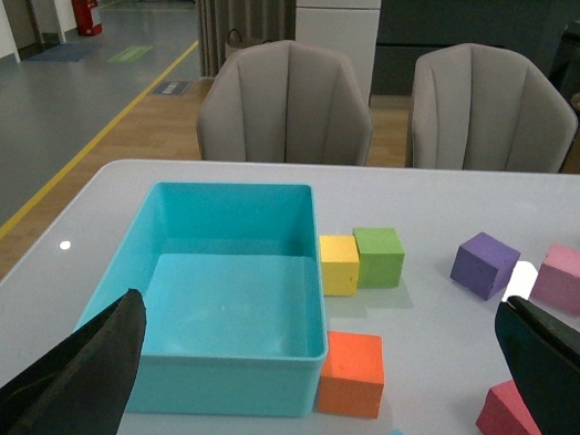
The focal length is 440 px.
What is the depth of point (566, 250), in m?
0.587
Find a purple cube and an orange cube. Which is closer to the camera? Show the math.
Purple cube: at (483, 267), depth ≈ 57.1 cm
Orange cube: at (350, 389), depth ≈ 41.9 cm
Comparison: 41.9 < 57.1
Closer to the camera: orange cube
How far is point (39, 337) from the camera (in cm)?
53.2
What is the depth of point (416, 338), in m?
0.534
